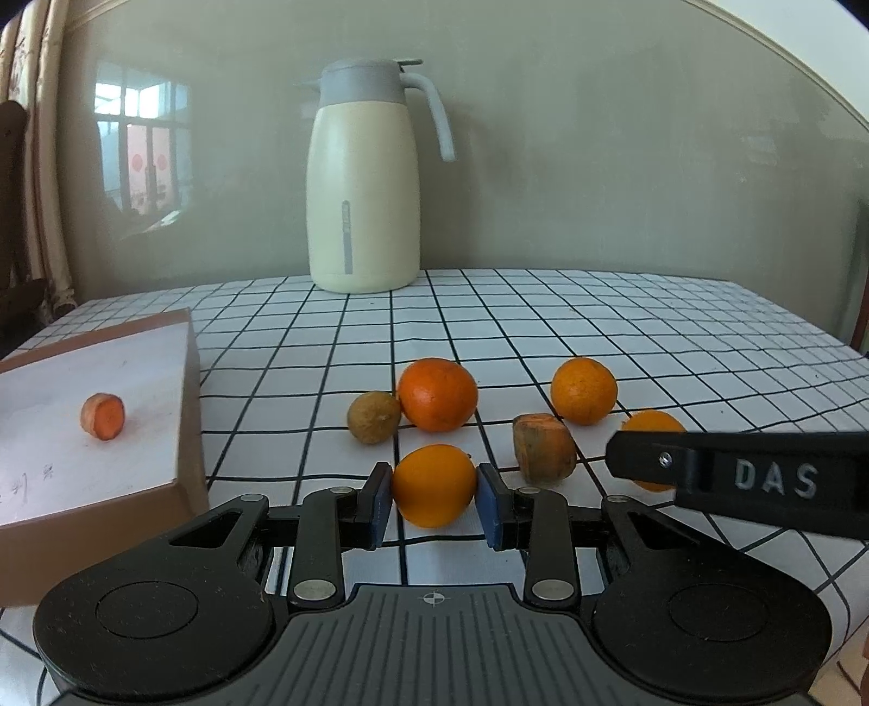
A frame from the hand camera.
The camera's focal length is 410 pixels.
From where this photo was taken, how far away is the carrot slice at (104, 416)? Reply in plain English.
It's roughly 18.3 centimetres from the lens.

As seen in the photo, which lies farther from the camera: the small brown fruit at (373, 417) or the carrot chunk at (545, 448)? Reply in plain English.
That's the small brown fruit.

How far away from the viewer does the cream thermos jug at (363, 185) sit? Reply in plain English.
Its depth is about 38.7 centimetres.

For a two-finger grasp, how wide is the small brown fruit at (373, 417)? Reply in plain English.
Just about 2.8 centimetres.

